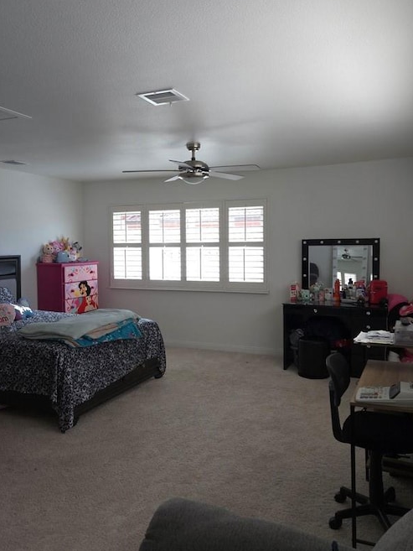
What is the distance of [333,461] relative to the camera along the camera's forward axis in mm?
3211

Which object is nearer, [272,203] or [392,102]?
[392,102]

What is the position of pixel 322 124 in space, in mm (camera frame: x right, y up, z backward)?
(953, 1235, -3766)

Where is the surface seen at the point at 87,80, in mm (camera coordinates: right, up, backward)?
(-709, 1160, -2742)

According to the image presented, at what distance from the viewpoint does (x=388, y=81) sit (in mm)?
2796

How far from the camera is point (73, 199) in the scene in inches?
278

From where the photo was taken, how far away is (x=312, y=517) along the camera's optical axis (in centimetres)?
257

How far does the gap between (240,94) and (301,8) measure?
3.61ft

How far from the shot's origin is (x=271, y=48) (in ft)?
7.50

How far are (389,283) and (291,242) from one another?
1.30m

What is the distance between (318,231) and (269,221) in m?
0.66

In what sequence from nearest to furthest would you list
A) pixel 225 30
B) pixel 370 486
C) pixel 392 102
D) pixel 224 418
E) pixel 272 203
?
1. pixel 225 30
2. pixel 370 486
3. pixel 392 102
4. pixel 224 418
5. pixel 272 203

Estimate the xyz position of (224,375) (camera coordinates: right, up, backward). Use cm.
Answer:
(21, -114, -532)

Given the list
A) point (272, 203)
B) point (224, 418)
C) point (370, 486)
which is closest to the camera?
point (370, 486)

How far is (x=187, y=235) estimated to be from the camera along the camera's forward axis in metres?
6.65

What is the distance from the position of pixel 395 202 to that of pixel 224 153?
2.15 metres

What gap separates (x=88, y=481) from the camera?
9.76ft

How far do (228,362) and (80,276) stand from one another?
2457 mm

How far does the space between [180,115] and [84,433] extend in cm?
260

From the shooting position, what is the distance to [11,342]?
414 centimetres

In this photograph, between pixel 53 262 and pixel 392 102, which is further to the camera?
pixel 53 262

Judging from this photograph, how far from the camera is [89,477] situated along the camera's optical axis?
3028 mm
